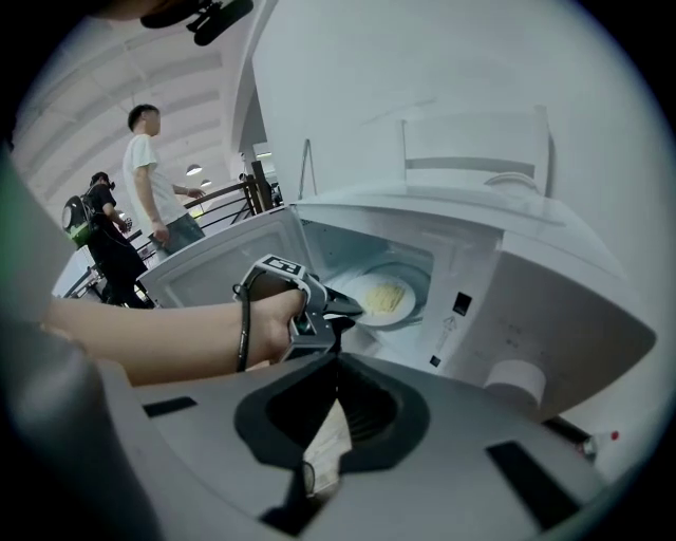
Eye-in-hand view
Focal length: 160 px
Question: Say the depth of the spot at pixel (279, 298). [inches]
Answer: Estimated at 6.8 in.

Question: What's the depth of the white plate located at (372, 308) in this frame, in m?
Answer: About 0.300 m from the camera.

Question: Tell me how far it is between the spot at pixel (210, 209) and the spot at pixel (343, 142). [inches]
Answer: Roughly 106.0 in in a straight line.

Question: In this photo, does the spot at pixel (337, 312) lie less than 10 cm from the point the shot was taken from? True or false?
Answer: False

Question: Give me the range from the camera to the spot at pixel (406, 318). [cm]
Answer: Maybe 26.8 cm.

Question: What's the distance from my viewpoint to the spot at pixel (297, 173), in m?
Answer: Approximately 0.939 m.

